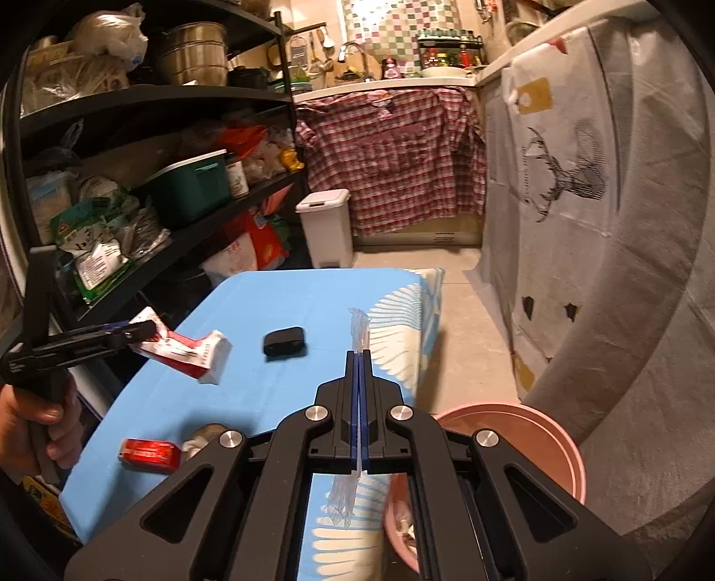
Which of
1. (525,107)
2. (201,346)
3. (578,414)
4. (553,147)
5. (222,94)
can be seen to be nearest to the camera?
(201,346)

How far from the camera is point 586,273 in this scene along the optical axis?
324mm

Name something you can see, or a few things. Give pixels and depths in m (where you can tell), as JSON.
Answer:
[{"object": "thin clear plastic sleeve", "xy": [358, 331]}, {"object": "pink plastic basin", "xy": [527, 429], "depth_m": 0.289}]

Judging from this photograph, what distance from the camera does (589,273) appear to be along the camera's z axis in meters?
0.318

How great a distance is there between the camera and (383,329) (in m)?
0.421

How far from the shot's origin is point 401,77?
1.272 meters

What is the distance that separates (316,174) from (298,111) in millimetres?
323

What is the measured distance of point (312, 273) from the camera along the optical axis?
60.4 centimetres

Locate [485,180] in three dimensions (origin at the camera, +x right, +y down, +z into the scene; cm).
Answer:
(54.6, -47.9, 100.5)

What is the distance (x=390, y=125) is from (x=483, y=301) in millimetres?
814

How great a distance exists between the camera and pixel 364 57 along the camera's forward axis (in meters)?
1.157

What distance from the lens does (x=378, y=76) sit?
124.7cm

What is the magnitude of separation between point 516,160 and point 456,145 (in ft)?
1.889

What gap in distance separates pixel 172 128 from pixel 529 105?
1.143m

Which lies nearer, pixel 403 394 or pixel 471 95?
pixel 403 394

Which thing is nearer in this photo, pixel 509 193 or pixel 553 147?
pixel 553 147

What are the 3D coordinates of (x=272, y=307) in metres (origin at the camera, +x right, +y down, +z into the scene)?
(-0.163, 0.028, 0.514)

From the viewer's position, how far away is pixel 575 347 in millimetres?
276
